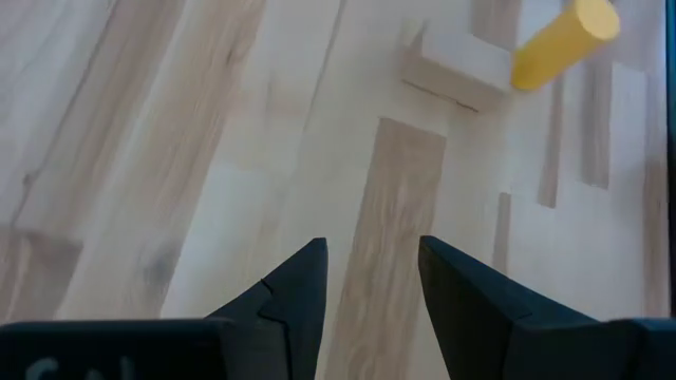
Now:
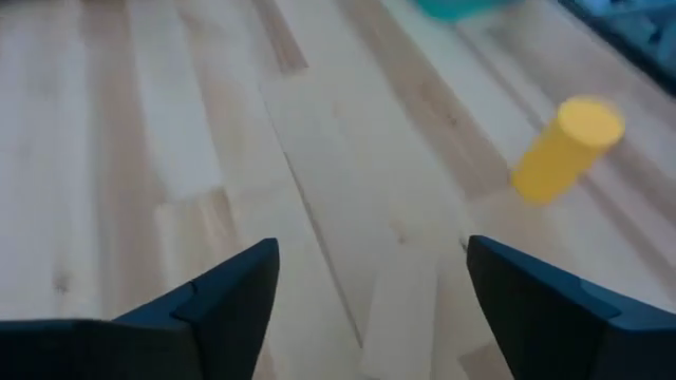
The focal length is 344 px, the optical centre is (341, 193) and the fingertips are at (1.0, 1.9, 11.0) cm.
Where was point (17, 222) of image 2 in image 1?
out of view
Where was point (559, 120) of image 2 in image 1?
[575, 7]
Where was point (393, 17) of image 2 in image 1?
out of view
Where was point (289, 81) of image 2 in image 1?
out of view
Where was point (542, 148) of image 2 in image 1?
[551, 34]
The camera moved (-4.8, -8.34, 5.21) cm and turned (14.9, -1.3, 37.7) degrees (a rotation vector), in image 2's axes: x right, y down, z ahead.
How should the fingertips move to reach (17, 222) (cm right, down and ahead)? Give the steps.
In image 1: out of view, so can't triangulate
Estimated depth ≈ 21.6 cm
Right of the camera ≈ -20.6 cm
Down from the camera ≈ 1.8 cm
Offset = (right, down, depth) - fingertips = (-20.6, 1.8, 21.6) - (1.0, 1.9, 11.0) = (-21.6, -0.1, 10.6) cm
Between the fingers? no
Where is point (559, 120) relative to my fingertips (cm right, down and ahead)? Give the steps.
In image 1: (575, 7)
Lens distortion: small
Without the rotation = (575, 7) rotated by (-14.9, 1.3, -37.7) degrees = (436, 15)
Shift in x = 436 - 559 = -123 px
Pixels from centre = 436 - 341 = 95 px
Depth = (focal length * move right - pixels from centre * move ahead) / shift = (344 * (-4.8) - 95 * 5.21) / (-123) = (-1651.2 - 494.95) / (-123) = -2146.15 / (-123) = 17.4 cm
Right of the camera ≈ 11.2 cm
Down from the camera ≈ -3.7 cm
Offset = (right, down, depth) - fingertips = (11.2, -3.7, 17.4) - (1.0, 1.9, 11.0) = (10.2, -5.6, 6.4) cm
Between the fingers? no
